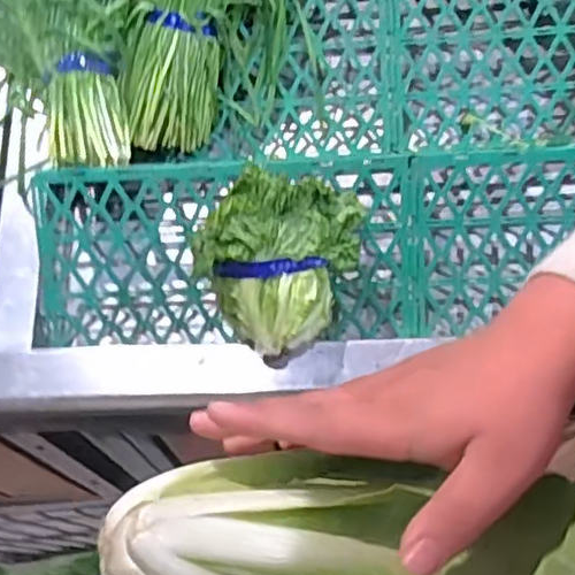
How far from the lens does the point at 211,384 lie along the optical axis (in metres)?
0.677

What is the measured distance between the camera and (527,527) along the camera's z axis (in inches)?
12.75

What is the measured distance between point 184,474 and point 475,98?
612 mm

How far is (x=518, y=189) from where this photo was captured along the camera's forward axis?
766 mm

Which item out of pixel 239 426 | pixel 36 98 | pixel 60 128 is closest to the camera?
pixel 239 426

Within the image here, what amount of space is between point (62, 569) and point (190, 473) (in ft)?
2.073

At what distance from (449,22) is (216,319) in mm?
450

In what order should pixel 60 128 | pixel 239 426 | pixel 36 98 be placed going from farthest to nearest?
pixel 36 98 > pixel 60 128 > pixel 239 426

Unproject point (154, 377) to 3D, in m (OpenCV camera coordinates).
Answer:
(-0.130, 0.088, 0.680)

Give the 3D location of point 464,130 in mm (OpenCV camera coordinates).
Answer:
(202, -180, 799)

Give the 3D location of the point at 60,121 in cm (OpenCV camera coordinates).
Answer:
(-23.1, -16.9, 69.9)

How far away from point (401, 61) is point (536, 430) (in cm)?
59.7

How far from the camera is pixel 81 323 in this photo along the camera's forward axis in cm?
73.9

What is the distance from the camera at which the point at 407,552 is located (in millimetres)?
289

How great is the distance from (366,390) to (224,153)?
53.1 centimetres

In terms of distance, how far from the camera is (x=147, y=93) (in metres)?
0.726

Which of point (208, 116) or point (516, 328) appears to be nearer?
point (516, 328)

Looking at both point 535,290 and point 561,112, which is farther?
point 561,112

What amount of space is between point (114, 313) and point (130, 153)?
17.2 centimetres

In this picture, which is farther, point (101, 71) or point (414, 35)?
point (414, 35)

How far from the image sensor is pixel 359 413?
0.316 metres

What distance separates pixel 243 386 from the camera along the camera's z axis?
678 millimetres

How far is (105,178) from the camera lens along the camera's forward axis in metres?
0.685
